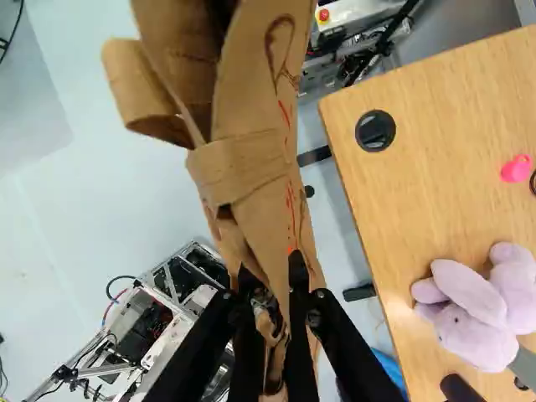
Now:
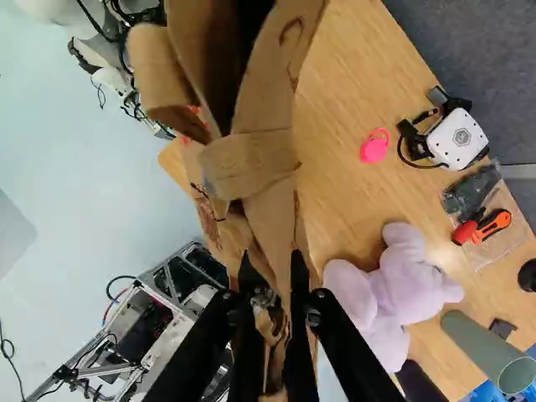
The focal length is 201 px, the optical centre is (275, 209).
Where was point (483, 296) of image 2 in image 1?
out of view
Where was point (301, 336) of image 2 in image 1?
on the gripper
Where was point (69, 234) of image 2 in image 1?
[112, 150]
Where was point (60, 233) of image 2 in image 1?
[103, 145]
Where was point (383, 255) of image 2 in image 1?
[495, 268]
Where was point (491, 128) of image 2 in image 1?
out of view
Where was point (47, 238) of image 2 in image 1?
[87, 145]
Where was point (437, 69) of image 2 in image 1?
out of view
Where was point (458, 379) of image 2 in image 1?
out of view
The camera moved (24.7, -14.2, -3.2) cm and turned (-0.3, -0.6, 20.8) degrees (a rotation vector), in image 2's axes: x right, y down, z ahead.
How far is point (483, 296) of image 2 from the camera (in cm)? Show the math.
In image 1: out of view, so can't triangulate
Depth by eye ≈ 50.5 cm
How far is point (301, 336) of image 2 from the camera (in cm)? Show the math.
In image 1: it moves with the camera, so can't triangulate
Depth by eye ≈ 9.9 cm
